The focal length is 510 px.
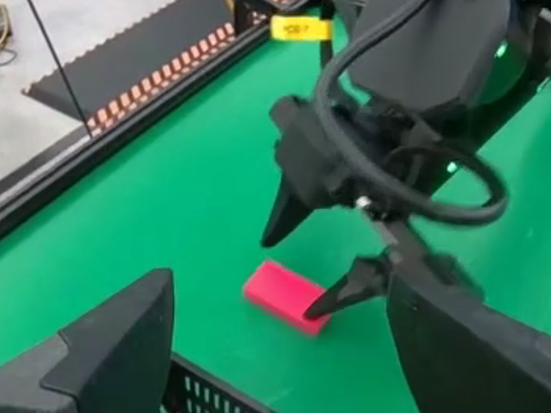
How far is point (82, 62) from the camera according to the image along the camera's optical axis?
95.51 inches

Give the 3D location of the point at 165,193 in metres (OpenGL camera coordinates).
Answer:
(-0.104, 0.012, -0.473)

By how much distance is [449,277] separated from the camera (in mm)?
295

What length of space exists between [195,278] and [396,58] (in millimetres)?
237

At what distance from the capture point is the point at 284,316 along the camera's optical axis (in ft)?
1.219

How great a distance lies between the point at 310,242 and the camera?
429mm

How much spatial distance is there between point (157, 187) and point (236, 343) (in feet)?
0.598

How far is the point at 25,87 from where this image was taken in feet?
7.832

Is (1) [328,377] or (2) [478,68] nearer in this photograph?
(2) [478,68]

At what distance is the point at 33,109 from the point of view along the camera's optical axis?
225.1 cm

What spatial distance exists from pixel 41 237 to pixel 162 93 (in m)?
0.213

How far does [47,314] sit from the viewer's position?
1.259ft

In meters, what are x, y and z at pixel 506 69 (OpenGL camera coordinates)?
(0.113, 0.067, -0.259)

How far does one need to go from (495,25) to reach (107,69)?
7.832ft

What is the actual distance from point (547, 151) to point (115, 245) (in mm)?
409

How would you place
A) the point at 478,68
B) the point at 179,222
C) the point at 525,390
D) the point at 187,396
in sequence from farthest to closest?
1. the point at 179,222
2. the point at 187,396
3. the point at 478,68
4. the point at 525,390

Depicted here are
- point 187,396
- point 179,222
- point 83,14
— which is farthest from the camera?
point 83,14

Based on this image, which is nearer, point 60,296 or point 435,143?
point 435,143

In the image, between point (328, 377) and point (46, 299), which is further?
point (46, 299)

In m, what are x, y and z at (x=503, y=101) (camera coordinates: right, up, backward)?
(0.115, 0.054, -0.269)

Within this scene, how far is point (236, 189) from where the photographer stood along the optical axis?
0.476 meters

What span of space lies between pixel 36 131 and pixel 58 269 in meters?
1.945

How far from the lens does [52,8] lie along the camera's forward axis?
2.892 metres
